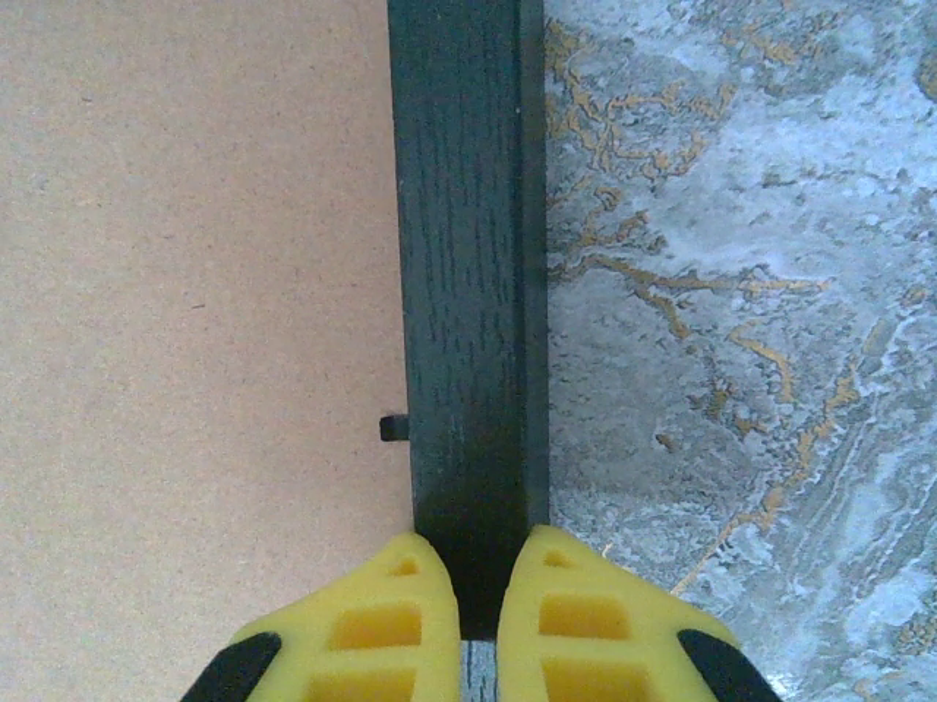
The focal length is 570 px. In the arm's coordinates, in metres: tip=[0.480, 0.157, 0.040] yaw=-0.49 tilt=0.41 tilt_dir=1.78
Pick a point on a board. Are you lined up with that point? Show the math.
Board: at (191, 291)
Where the gripper would land: (505, 514)
Offset right in the image ≈ -0.068 m
Offset up in the image ≈ 0.045 m
Image right, in the arm's axes = (cos(yaw), sin(yaw)) = (cos(-0.49), sin(-0.49)) = (0.882, -0.471)
Image up, in the arm's axes = (-sin(yaw), cos(yaw)) = (0.471, 0.882)
Move = offset right × image right + offset up × image up = -0.068 × (0.882, -0.471) + 0.045 × (0.471, 0.882) = (-0.039, 0.072) m
Goal = tip + move = (0.480, 0.157) + (-0.039, 0.072) = (0.441, 0.229) m
Length of the move = √((-0.039)² + 0.072²) = 0.082 m
Lined up (within 0.02 m)? 0.082 ≥ 0.02, so no
